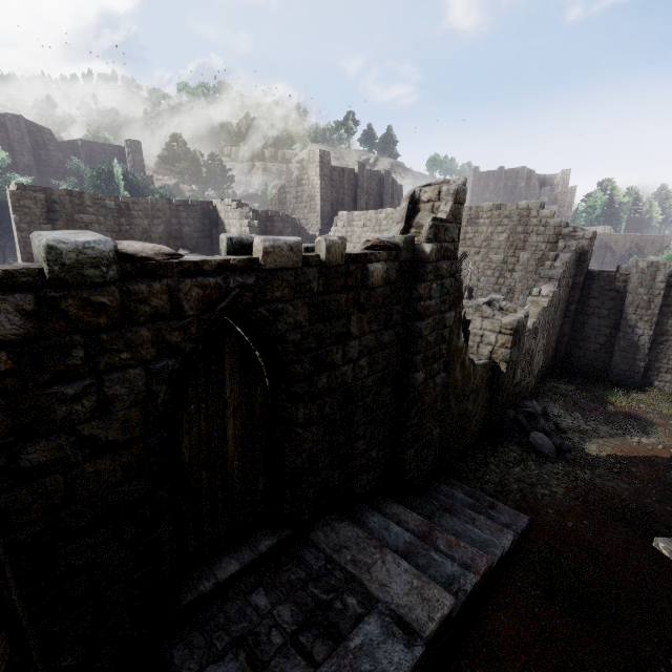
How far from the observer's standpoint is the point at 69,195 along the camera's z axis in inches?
690

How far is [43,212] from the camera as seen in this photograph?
16.7 metres

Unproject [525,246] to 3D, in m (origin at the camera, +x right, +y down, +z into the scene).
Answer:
(10.55, -5.00, 18.70)

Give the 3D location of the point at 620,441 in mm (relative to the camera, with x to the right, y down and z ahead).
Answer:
(10190, 3786, 12055)

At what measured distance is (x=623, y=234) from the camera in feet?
175

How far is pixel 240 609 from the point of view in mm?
4652

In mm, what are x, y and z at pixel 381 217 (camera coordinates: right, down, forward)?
(3379, -8740, 24859)

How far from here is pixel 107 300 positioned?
2.94 metres

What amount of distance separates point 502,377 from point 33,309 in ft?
38.1

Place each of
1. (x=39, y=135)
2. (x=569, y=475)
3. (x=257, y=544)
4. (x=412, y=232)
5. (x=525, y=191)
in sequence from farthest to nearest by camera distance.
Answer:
(x=525, y=191), (x=39, y=135), (x=569, y=475), (x=412, y=232), (x=257, y=544)

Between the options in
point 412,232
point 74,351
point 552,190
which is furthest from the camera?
point 552,190

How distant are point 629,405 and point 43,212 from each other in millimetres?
29214

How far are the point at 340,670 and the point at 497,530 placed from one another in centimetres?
459

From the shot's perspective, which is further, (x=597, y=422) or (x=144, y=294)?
(x=597, y=422)

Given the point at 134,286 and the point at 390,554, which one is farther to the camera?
the point at 390,554

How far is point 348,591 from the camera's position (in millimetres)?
4926

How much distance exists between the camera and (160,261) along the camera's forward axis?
10.5 feet

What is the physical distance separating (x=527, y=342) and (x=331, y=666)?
42.2 feet

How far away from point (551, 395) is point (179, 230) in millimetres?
23236

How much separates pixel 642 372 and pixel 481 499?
48.4ft

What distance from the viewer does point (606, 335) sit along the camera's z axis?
1791 centimetres

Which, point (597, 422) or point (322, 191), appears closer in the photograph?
point (597, 422)

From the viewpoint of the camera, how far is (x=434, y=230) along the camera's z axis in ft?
20.1
